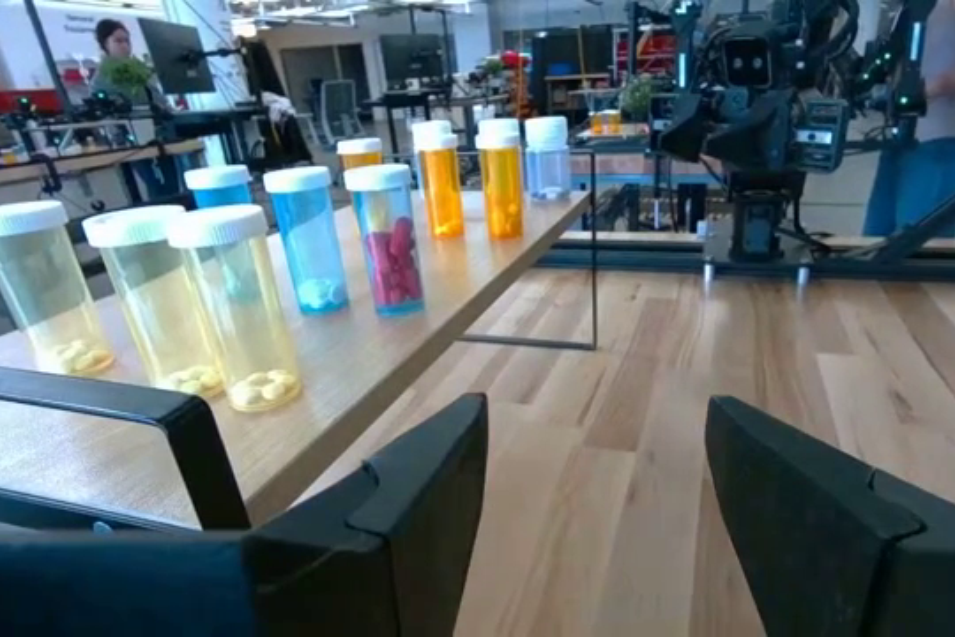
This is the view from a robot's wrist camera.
> The yellow-orange bottle near <499, 142> closer than 20 inches to the fingertips?
Yes.
> The white cap near <227, 223> closer than 7 inches to the fingertips?
Yes.
